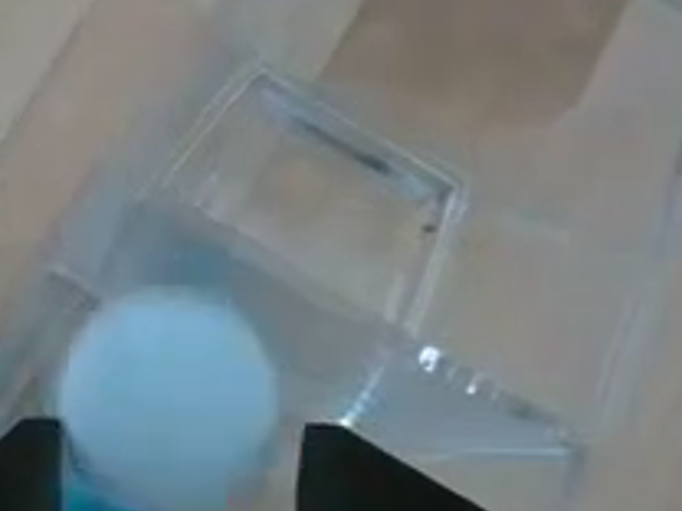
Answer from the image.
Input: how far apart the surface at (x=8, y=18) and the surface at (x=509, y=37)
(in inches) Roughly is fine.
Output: 4 in
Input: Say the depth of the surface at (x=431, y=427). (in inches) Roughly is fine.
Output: 8 in
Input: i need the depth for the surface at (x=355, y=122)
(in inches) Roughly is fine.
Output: 9 in
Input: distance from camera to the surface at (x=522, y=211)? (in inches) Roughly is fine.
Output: 9 in
